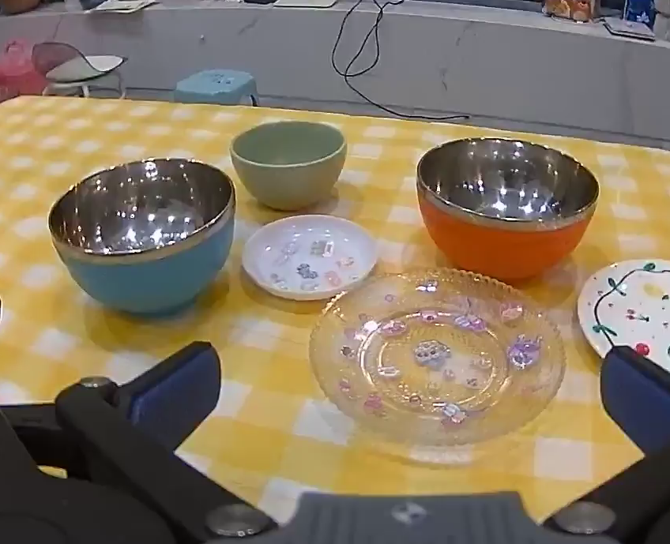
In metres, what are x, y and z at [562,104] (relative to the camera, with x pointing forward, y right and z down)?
(1.563, 0.647, -0.476)

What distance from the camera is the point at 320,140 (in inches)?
19.23

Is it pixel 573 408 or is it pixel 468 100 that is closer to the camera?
pixel 573 408

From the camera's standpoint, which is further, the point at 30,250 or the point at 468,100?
the point at 468,100

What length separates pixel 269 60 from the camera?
5.726ft

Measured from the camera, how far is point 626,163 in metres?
0.530

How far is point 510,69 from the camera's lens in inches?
61.25

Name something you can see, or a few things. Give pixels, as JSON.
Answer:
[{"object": "glass plate", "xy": [436, 364]}]

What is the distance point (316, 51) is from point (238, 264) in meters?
1.432

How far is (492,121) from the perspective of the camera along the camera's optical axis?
1.634 meters

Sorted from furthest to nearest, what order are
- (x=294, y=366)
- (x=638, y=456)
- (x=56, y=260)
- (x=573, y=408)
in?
(x=56, y=260) > (x=294, y=366) > (x=573, y=408) > (x=638, y=456)

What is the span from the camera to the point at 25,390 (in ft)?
1.025

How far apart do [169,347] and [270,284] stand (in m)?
0.080

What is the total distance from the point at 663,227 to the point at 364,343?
0.919ft

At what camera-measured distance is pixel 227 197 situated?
368 mm

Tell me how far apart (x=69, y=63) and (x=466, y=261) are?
151.6cm

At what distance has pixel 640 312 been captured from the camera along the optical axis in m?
0.344

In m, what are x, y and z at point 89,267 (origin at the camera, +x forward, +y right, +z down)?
(0.316, -0.139, 0.000)
